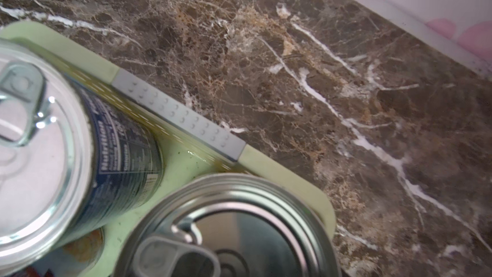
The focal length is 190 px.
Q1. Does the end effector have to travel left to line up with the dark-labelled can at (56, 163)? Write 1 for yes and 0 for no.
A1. 1

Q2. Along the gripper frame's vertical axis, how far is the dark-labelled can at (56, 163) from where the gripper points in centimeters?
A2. 5.5 centimeters up.

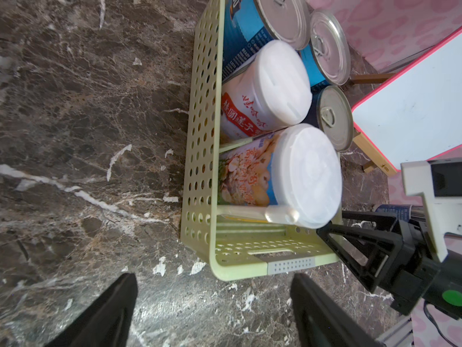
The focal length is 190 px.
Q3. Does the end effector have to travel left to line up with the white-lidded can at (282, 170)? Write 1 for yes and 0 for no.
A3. 0

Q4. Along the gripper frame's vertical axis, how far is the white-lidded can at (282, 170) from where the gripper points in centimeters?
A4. 3.7 centimeters up.

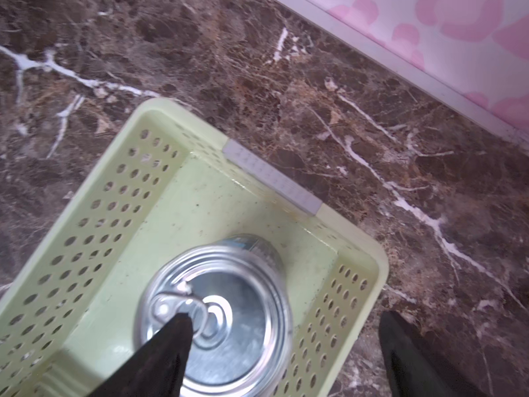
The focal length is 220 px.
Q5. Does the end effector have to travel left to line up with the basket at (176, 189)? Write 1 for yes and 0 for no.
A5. 1

